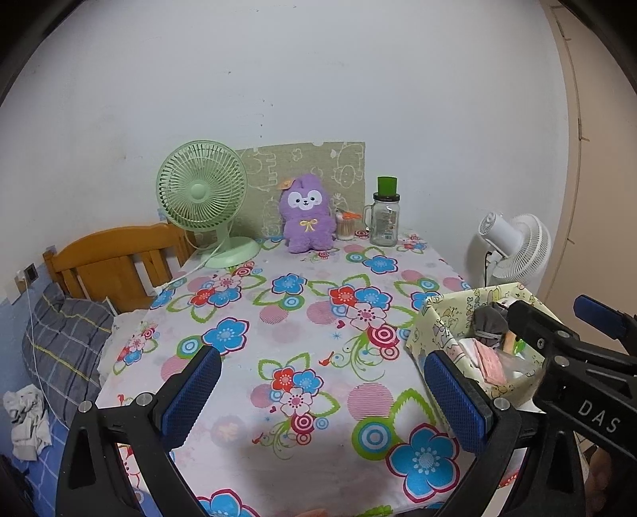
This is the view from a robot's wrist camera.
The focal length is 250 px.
Taking x to grow rightward, would the offset dx = x_centre - x_object for the pink packet near <492, 370> be positive or negative?
Answer:
Negative.
With y measured downward from the top of the image, whose center has the higher y number, the purple plush bunny or the pink packet near <492, 370>?
Answer:
The pink packet.
If the pink packet near <492, 370> gets picked up only if it is not closer to the camera than the purple plush bunny, does the pink packet near <492, 370> get picked up?
Answer:
No.
Someone directly behind the camera, looking where it looks, wants to face the pink packet near <492, 370>. Should they turn left or right?
Answer:
Right.
Scanning this photo from top to bottom, which do you reach first, the pink packet near <492, 370> or the purple plush bunny?
Answer:
The purple plush bunny.
